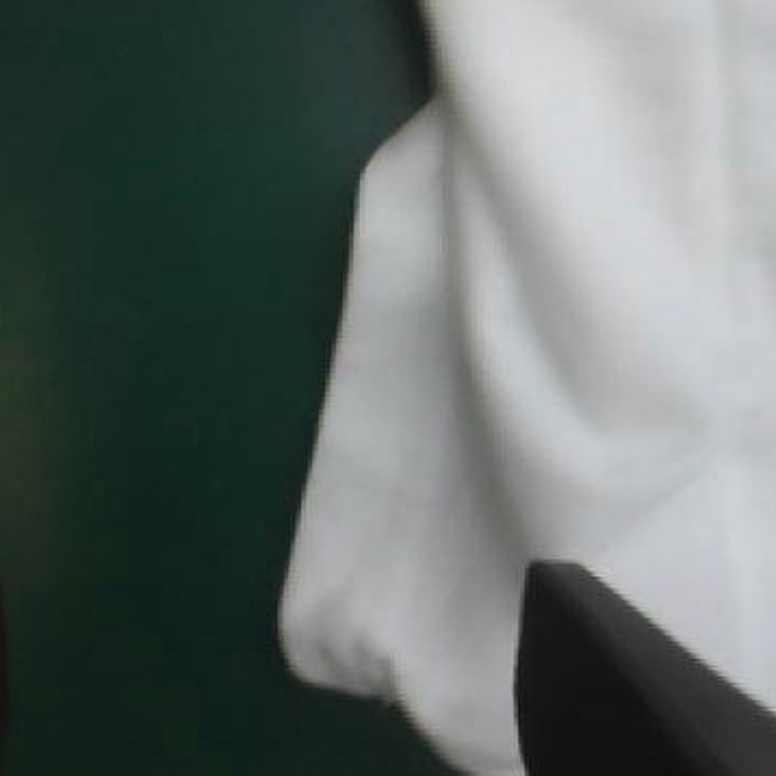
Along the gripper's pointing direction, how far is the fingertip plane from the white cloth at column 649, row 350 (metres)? roughly 0.062 m
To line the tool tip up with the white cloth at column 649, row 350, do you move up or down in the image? up
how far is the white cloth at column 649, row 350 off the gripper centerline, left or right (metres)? right: 0.063 m
